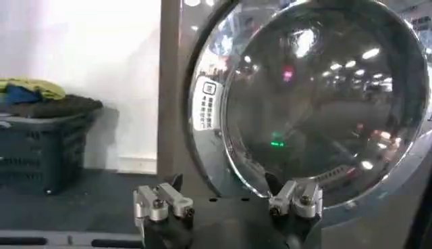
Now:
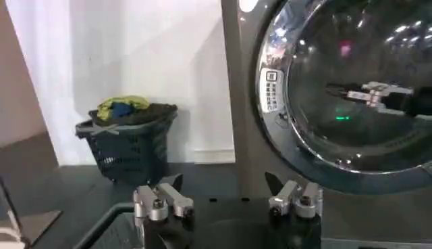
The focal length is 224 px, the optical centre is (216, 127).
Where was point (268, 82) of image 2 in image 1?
[204, 94]
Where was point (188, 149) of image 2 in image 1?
[111, 154]
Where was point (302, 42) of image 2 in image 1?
[246, 58]
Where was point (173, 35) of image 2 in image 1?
[110, 20]
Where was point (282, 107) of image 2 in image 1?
[217, 125]
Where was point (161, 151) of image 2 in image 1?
[74, 155]
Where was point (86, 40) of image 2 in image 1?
out of view
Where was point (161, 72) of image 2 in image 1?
[88, 60]
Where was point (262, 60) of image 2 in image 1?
[202, 68]
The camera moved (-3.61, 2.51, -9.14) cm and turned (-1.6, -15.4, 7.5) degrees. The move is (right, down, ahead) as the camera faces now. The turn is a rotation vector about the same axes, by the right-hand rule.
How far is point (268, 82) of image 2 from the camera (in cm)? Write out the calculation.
Match in image 1: (204, 94)
Lens distortion: small
Without the rotation = (204, 94) rotated by (1.6, 15.4, -7.5) degrees = (260, 85)
Shift in x = 260 - 268 = -8 px, too small to triangulate
Depth ~ 51.7 cm
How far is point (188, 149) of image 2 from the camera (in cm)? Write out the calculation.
Match in image 1: (111, 154)
Lens distortion: small
Without the rotation = (111, 154) rotated by (1.6, 15.4, -7.5) degrees = (181, 154)
Shift in x = 181 - 188 = -7 px, too small to triangulate
Depth ~ 144.7 cm
